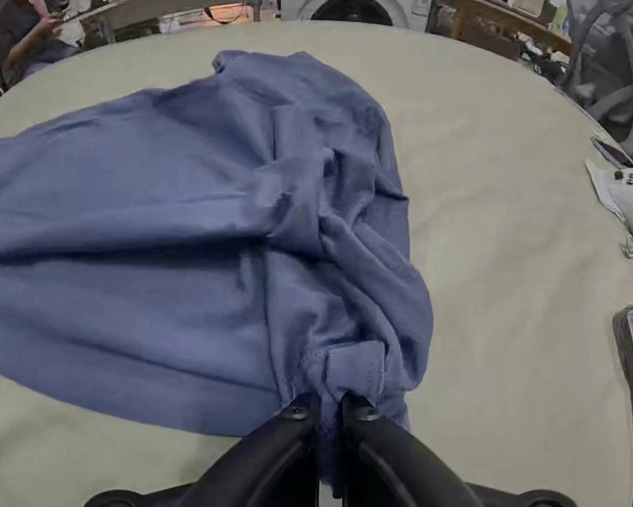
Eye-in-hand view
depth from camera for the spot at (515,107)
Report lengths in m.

0.335

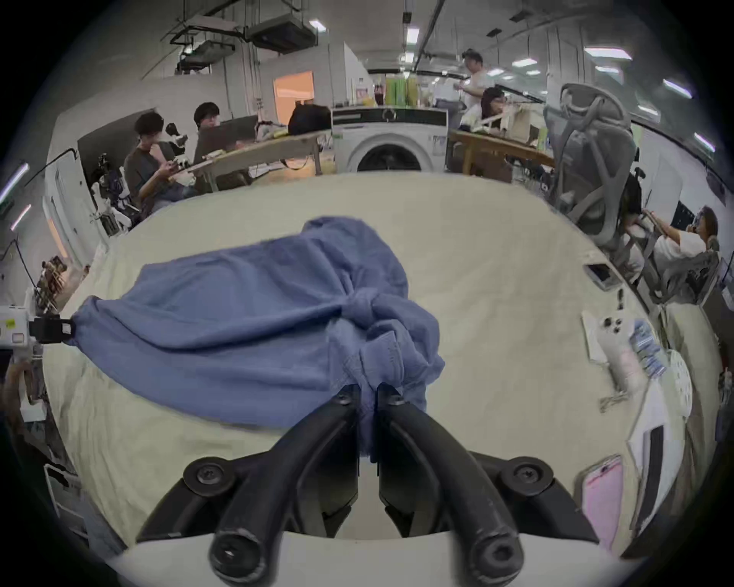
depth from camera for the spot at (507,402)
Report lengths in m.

0.166

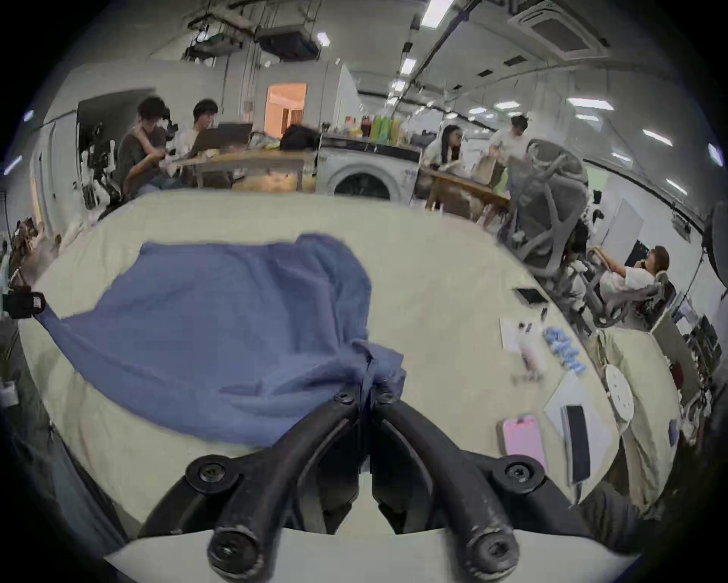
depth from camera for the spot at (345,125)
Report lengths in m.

1.124

